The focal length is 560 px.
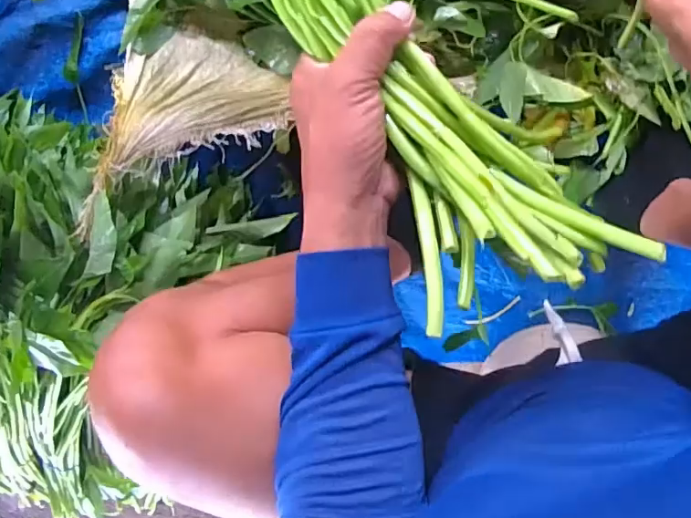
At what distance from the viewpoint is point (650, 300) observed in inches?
27.87

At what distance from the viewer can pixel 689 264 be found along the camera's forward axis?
0.669 m

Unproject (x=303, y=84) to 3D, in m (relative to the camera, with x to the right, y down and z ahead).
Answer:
(-0.031, -0.110, 0.353)

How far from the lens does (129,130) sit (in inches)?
22.24

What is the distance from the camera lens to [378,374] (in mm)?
357

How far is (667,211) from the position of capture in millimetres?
535

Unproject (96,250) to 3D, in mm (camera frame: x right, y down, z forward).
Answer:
(-270, 0, 560)

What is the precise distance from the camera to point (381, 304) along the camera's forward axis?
35.9 cm

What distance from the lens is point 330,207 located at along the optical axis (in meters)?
0.350

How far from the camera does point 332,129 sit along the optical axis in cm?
33.5

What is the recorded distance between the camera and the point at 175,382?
35.9 cm
